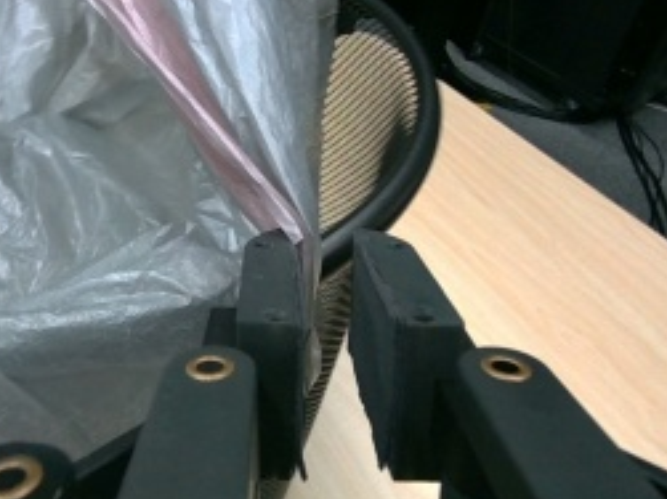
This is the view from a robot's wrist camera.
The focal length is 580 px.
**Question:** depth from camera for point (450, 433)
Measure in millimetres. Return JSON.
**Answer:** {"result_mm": 72}

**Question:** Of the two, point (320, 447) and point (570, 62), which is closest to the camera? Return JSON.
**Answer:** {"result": "point (320, 447)"}

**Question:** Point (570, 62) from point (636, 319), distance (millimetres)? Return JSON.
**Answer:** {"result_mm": 1437}

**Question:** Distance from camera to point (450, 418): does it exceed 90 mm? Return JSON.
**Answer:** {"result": false}

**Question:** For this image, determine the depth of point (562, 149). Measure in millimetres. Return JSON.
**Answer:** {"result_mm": 1749}

